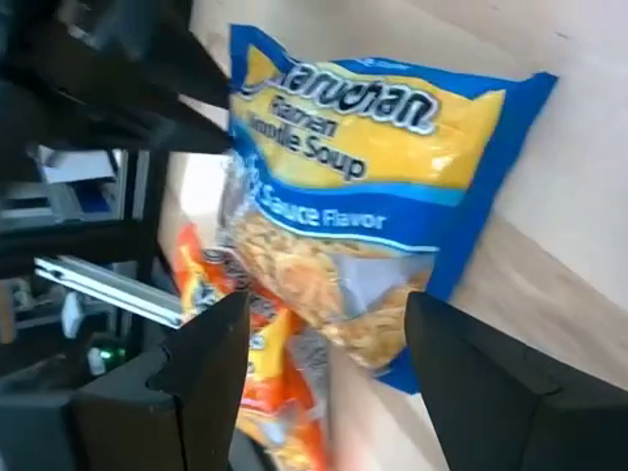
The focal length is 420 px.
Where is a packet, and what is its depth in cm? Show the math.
Pixel: (380, 139)
Edges: (346, 349), (392, 61)
Apparent size = sqrt((392 - 346)^2 + (349 - 61)^2) = 292 px
Physical size: about 10.5 cm
Depth = focal length * physical size / apparent size = 420 * 10.5 / 292 = 15.1 cm
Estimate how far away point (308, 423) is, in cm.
21.2
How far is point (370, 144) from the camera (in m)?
0.142
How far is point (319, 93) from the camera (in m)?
0.156
